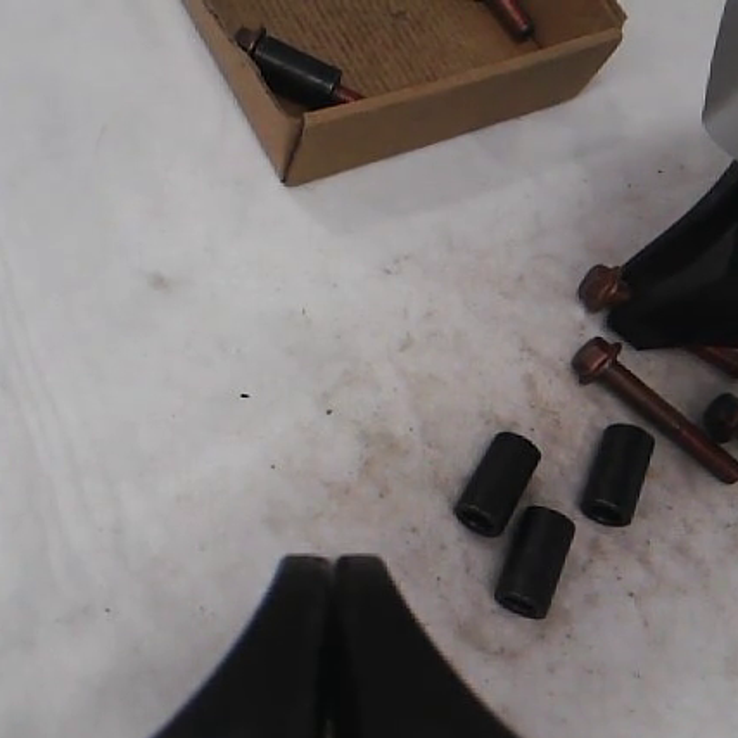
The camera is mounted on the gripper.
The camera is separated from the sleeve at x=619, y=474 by 30.0 centimeters.
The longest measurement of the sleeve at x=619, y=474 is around 3.7 centimeters.
